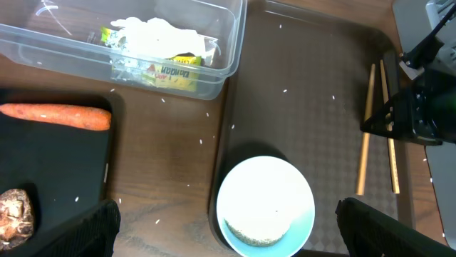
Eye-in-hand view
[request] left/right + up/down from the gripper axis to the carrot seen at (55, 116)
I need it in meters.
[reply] left 0.216, down 0.040
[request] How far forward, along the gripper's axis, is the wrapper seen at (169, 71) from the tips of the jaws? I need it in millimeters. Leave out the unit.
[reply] 206
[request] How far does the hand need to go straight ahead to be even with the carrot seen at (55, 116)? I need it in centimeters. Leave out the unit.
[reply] 19.0
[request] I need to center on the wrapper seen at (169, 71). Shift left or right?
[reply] left
